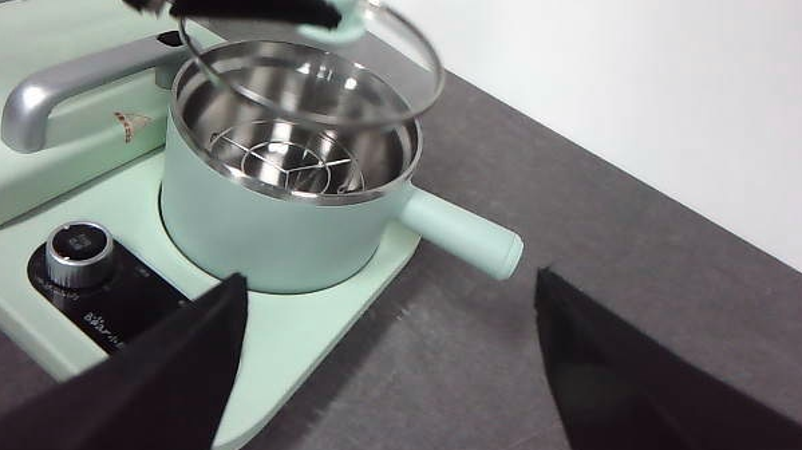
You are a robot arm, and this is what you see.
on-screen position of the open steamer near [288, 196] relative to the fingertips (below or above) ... above
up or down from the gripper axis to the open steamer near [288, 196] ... down
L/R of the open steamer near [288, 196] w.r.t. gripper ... left
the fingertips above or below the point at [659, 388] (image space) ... above
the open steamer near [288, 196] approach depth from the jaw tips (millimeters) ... 183
